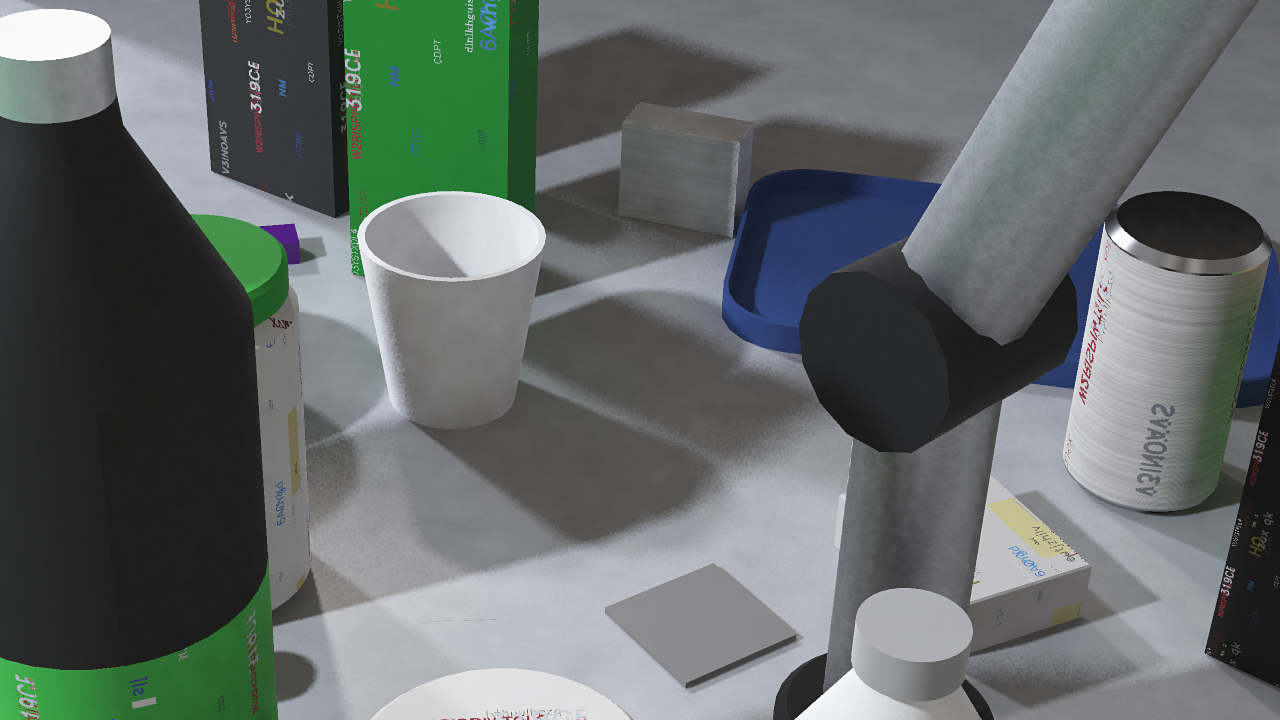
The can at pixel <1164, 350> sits 84.2cm from the camera.
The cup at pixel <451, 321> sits 87.9cm from the camera.
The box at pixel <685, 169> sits 106.4cm from the camera.
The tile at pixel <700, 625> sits 80.7cm from the camera.
